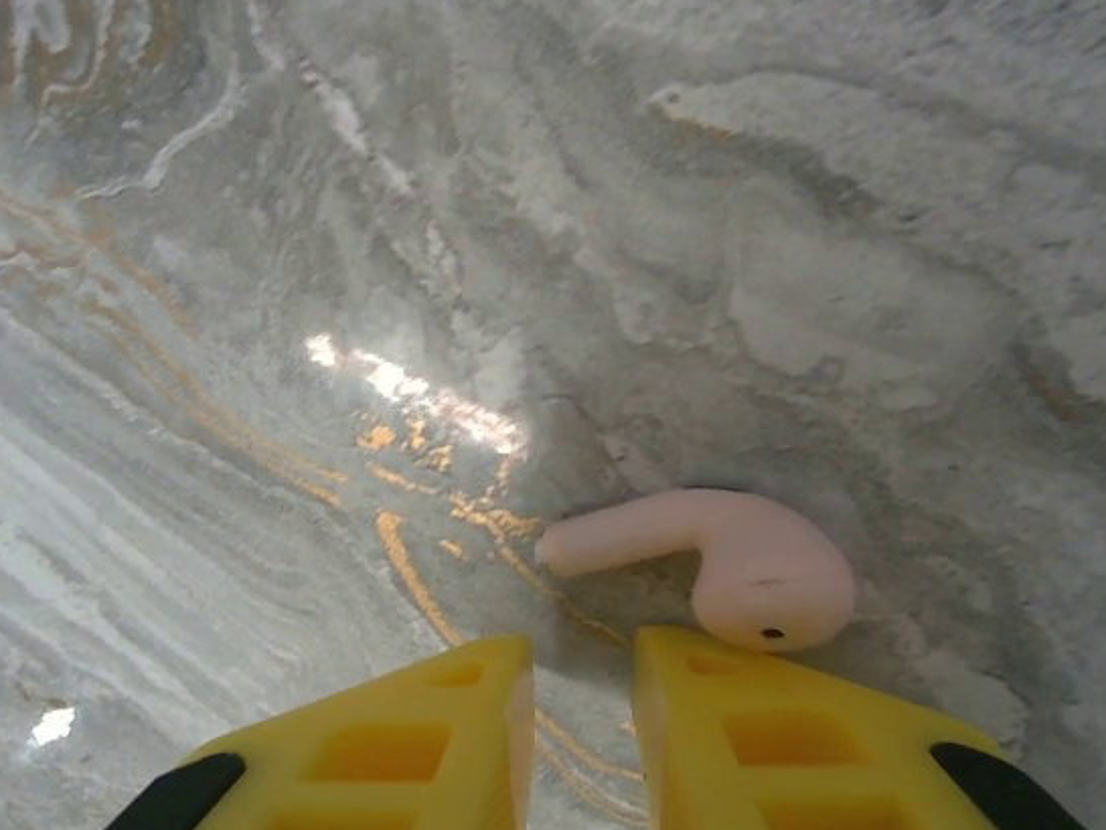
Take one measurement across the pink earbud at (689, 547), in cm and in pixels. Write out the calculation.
Actual size ~ 2.8 cm
Edges: (598, 511), (848, 611)
Apparent size = sqrt((848 - 598)**2 + (611 - 511)**2) = 269 px
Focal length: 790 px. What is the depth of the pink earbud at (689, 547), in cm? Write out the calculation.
Depth = focal length * actual size / apparent size = 790 * 2.8 / 269 = 8.2 cm
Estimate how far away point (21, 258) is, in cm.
10.6
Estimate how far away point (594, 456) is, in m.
0.087
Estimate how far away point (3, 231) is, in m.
0.106
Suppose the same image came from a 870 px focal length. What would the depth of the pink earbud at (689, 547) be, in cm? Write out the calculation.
Depth = focal length * actual size / apparent size = 870 * 2.8 / 269 = 9.1 cm
